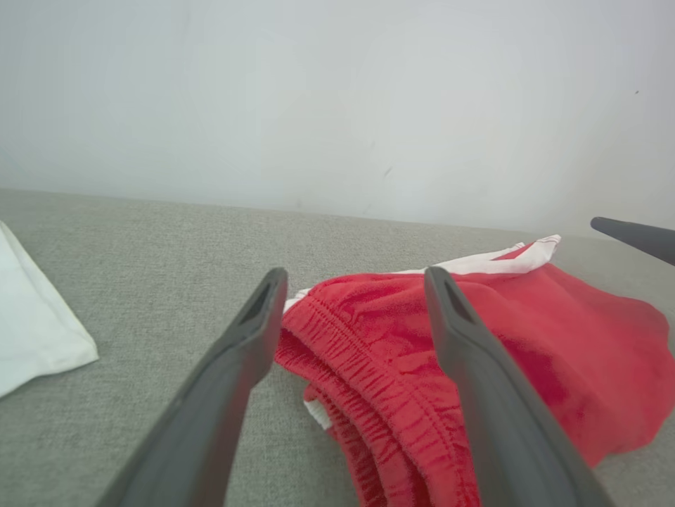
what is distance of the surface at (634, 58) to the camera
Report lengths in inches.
18.9 inches.
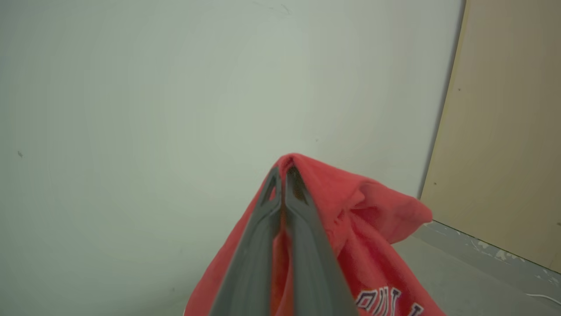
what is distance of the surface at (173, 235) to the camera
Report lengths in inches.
17.1 inches.
